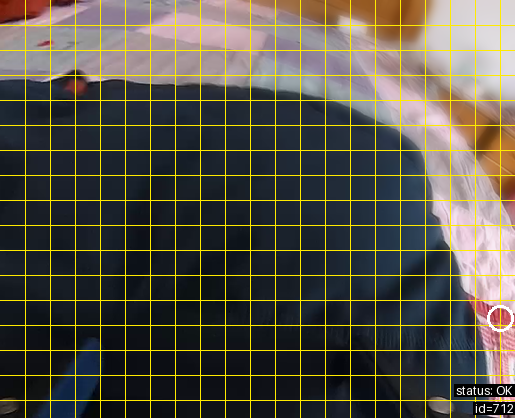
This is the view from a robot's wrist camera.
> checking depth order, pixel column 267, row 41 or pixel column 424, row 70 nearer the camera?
Pixel column 267, row 41.
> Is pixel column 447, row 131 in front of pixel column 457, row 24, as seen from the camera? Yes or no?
Yes.
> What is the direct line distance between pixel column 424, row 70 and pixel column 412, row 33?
Roughly 0.8 ft.
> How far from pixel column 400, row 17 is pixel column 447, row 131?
Roughly 2.9 ft.
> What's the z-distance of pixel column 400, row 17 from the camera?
Roughly 4.1 ft.
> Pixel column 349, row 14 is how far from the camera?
Roughly 4.2 ft.
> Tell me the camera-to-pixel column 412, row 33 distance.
Roughly 4.2 ft.
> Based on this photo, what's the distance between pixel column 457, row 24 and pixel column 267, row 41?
Roughly 4.0 ft.
